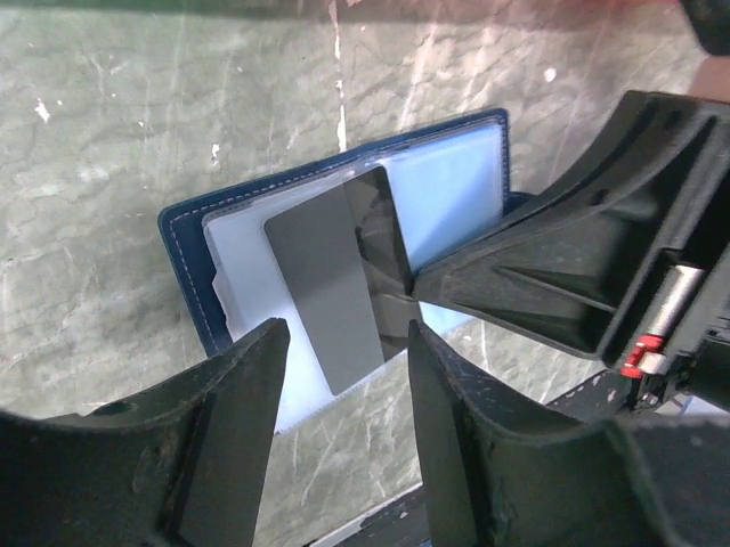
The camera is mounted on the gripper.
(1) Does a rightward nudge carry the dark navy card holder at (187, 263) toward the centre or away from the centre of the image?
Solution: toward the centre
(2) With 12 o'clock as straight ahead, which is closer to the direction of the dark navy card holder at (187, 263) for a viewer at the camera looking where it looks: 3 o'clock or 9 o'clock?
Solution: 9 o'clock
